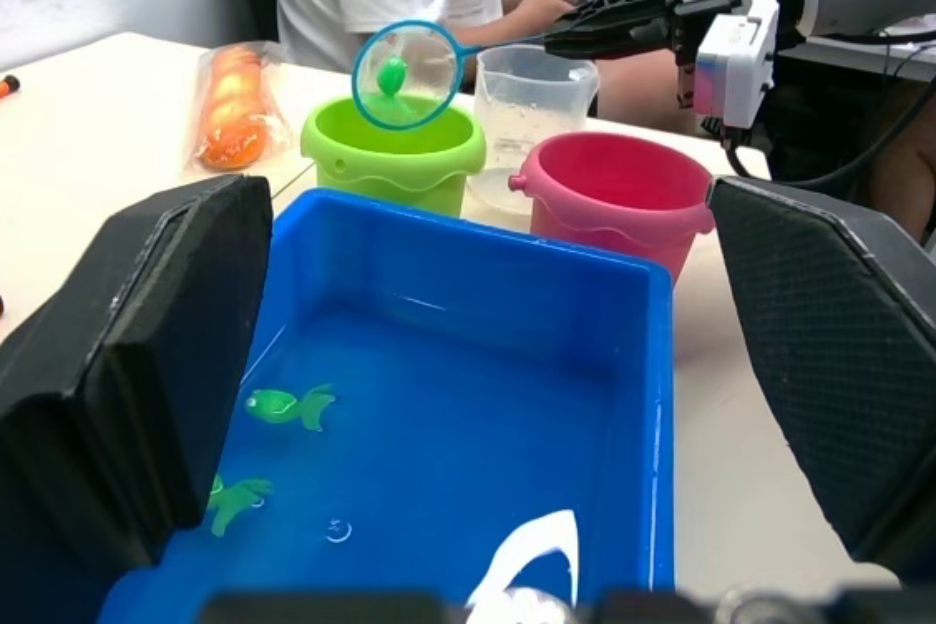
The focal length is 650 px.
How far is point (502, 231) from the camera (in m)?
0.32
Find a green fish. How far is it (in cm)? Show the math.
Location: (277, 407)
Opposite edges: (246, 408), (324, 408)
Apparent size = 324 - 246 = 78 px
True size ≈ 3.4 cm
Depth = focal length * true size / apparent size = 650 * 3.4 / 78 = 28.3 cm
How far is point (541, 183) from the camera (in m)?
0.35
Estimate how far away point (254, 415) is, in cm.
28.4
